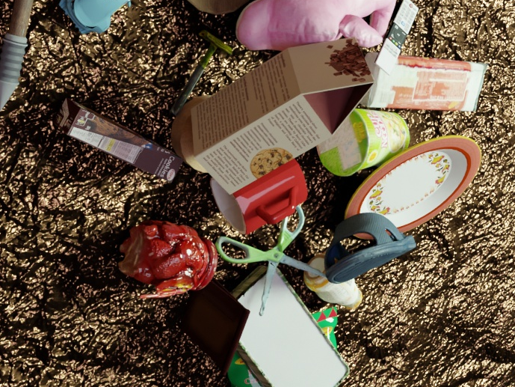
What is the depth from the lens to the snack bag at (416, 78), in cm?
102.2
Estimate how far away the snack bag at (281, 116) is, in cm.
77.3
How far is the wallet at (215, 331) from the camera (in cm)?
91.0
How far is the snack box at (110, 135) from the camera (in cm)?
78.7
